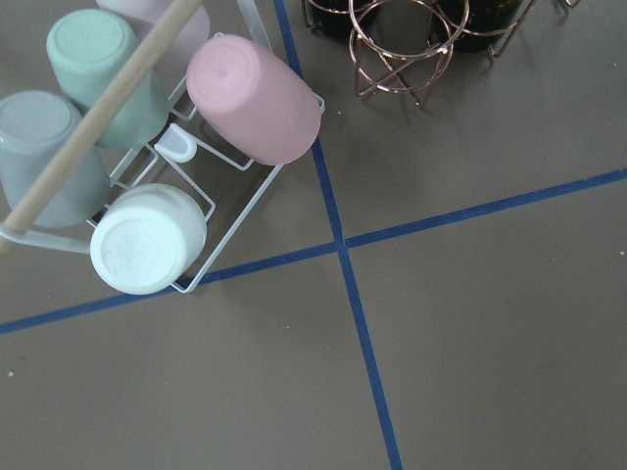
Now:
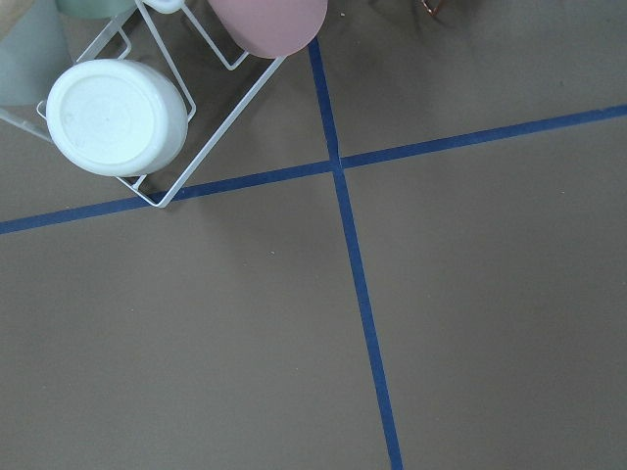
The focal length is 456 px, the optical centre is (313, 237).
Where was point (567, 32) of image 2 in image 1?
[547, 111]
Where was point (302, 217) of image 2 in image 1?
[312, 295]
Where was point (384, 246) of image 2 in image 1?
[389, 317]
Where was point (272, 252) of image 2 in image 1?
[288, 327]
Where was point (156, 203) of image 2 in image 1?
[184, 288]
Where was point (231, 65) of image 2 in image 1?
[243, 166]
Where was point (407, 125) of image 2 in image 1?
[403, 206]
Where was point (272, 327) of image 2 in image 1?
[291, 397]
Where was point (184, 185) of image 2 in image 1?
[208, 271]
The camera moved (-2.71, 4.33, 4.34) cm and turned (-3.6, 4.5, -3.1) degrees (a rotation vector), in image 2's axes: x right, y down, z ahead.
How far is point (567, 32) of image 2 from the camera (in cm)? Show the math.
Match in image 1: (547, 111)
Lens distortion: small
Without the rotation = (547, 111) rotated by (3.6, -4.5, 3.1) degrees = (514, 97)
Parallax in y = 97 − 32 = 65 px
Pixels from centre = 97 − 237 = -140 px
Depth = (focal length × move down − pixels from centre × move ahead) / parallax = (456 × 4.33 − (-140) × 4.34) / 65 = (1974.48 − (-607.6)) / 65 = 2582.08 / 65 = 39.7 cm
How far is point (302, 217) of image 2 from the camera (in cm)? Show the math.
Match in image 1: (312, 295)
Lens distortion: small
Without the rotation = (312, 295) rotated by (3.6, -4.5, 3.1) degrees = (274, 265)
Parallax in y = 265 − 217 = 48 px
Pixels from centre = 265 − 237 = 28 px
Depth = (focal length × move down − pixels from centre × move ahead) / parallax = (456 × 4.33 − 28 × 4.34) / 48 = (1974.48 − 121.52) / 48 = 1852.96 / 48 = 38.6 cm
